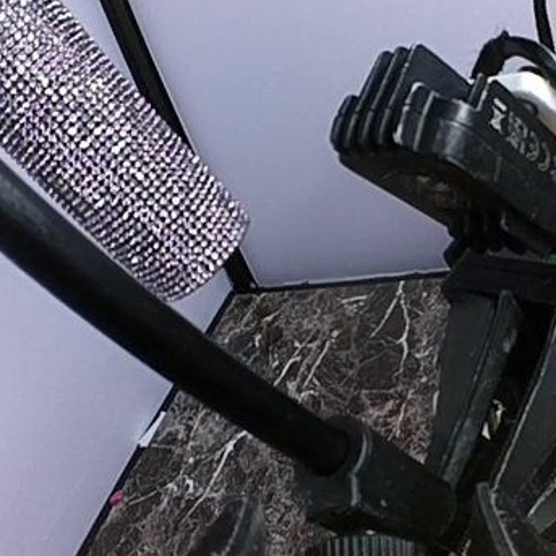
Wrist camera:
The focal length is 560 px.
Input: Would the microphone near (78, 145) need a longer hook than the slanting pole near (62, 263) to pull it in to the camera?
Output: Yes
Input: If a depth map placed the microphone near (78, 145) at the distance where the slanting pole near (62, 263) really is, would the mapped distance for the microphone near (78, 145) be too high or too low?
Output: Too low
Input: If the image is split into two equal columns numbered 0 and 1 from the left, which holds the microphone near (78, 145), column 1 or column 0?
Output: Column 0
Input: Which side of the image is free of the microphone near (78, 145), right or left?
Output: Right
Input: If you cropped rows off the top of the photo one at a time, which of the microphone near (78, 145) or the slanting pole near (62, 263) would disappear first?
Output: The microphone
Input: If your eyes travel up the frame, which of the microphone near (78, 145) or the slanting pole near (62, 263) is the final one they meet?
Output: The microphone
